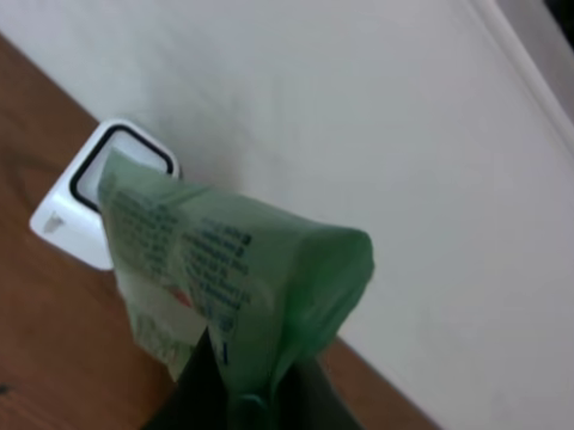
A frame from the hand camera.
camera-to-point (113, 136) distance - 13.6 inches
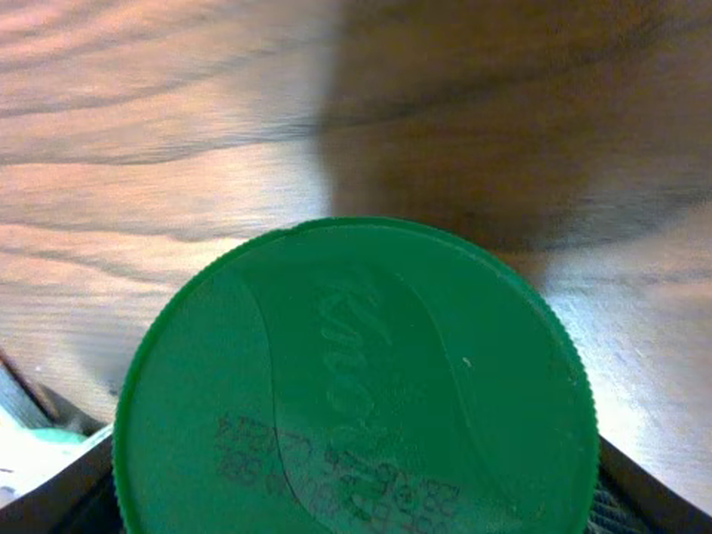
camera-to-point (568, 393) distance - 2.5 inches
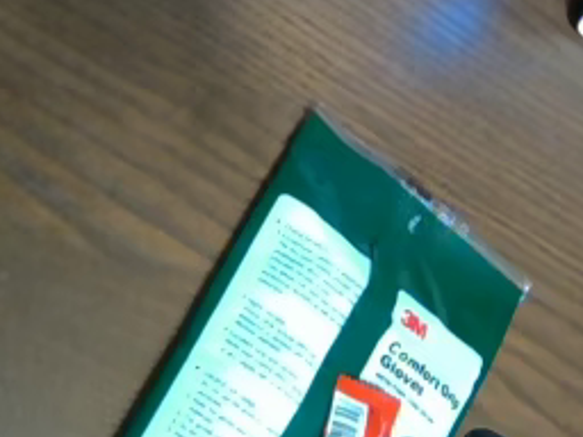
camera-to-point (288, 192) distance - 12.4 inches
